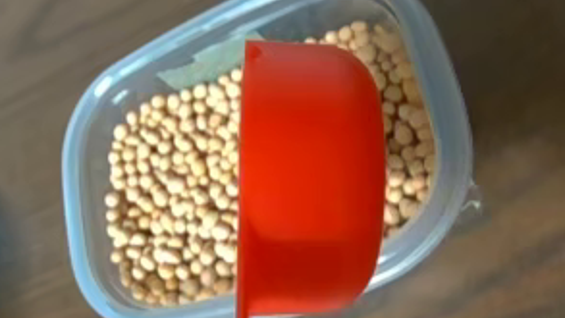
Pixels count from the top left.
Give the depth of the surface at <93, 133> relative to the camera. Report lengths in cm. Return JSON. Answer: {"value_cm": 26.7}
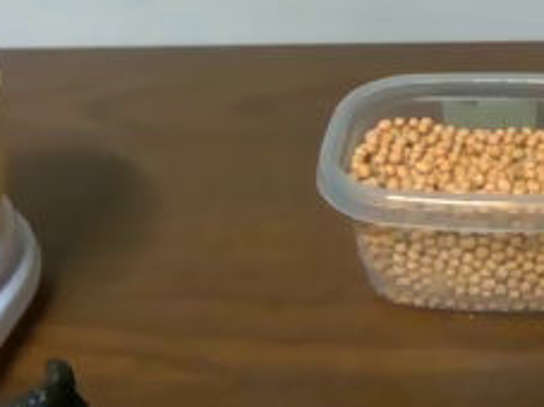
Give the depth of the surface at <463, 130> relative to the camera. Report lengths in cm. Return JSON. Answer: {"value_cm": 38.2}
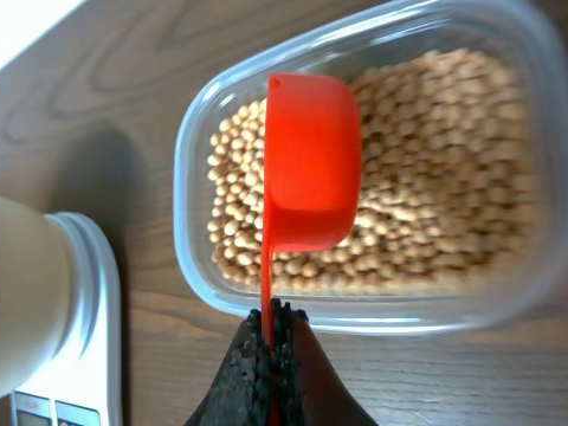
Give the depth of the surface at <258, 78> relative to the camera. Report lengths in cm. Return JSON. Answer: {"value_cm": 17.7}
